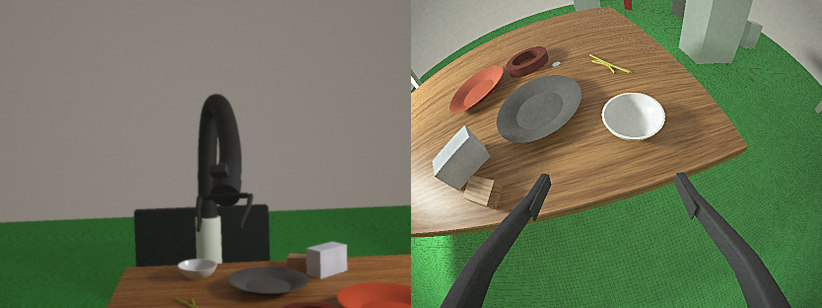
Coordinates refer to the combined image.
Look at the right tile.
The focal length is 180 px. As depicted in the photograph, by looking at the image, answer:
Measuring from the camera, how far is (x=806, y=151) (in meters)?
0.936

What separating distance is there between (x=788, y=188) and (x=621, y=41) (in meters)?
1.371

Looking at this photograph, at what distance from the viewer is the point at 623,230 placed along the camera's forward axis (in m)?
0.791

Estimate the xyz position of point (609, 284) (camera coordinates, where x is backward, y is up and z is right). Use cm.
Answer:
(-65.9, -59.7, -2.9)

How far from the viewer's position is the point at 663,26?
201.4 cm

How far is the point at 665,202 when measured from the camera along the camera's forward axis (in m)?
0.849

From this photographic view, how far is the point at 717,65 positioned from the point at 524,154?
6.358 feet

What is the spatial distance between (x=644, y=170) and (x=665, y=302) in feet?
2.577

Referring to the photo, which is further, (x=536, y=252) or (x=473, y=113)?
(x=536, y=252)

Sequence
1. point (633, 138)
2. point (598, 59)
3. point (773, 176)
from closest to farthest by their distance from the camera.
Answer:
point (633, 138)
point (598, 59)
point (773, 176)

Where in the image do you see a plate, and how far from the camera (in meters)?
(538, 108), 0.284 meters

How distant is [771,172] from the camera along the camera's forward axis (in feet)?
2.897

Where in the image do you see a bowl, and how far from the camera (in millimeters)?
[633,116], 264 millimeters

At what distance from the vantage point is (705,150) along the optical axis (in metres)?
0.235

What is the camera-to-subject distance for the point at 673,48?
162.7 centimetres

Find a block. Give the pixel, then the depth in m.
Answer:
(483, 191), 0.190 m

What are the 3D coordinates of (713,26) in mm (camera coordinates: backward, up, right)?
(-1111, 1100, 851)

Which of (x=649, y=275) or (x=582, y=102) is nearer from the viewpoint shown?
(x=582, y=102)

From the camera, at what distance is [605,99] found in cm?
29.2

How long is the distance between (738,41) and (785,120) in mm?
931
